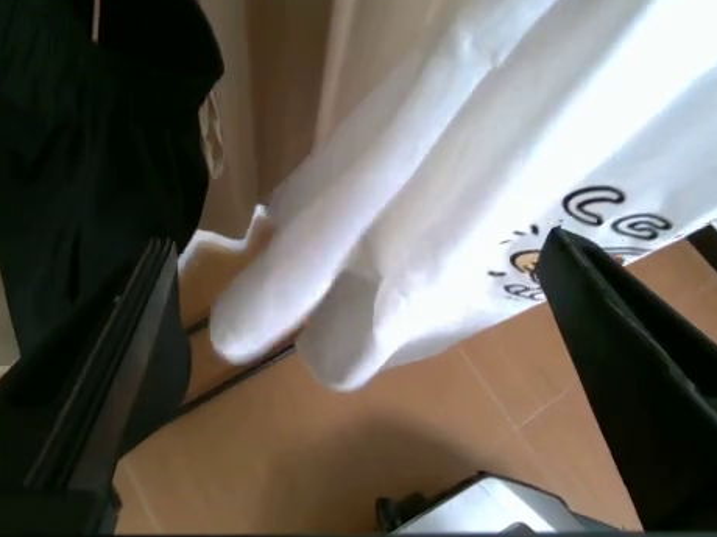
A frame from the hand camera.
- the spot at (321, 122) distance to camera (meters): 1.01
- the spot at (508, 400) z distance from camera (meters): 1.31
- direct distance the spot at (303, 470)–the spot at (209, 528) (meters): 0.24
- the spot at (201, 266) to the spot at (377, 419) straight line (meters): 0.60
